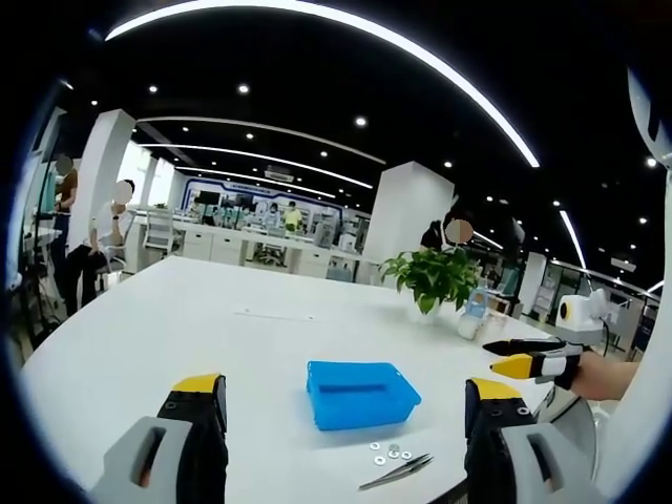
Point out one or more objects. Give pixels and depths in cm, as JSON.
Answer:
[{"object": "container", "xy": [359, 392], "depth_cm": 36.8}]

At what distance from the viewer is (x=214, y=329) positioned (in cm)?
44.0

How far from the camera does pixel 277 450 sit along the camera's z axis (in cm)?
20.2

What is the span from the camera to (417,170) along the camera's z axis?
295.5cm

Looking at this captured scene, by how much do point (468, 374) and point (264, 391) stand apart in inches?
20.01

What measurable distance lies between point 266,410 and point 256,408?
1.5cm

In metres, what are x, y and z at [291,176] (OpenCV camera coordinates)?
(-1.450, -2.379, 5.083)

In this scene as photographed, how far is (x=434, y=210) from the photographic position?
10.311ft

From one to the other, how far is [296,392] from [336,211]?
548.0 centimetres

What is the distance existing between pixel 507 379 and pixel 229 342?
0.742 m

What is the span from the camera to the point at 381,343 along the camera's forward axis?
0.603 meters

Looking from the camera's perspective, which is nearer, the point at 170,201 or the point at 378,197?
the point at 378,197

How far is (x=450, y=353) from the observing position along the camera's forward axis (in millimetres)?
616

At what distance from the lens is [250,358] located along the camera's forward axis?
0.385m

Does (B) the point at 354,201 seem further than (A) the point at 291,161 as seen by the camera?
Yes

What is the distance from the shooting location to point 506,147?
191.8 centimetres

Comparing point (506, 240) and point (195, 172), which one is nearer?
point (506, 240)

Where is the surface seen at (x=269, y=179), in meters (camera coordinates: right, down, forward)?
(-2.039, -2.368, 5.063)
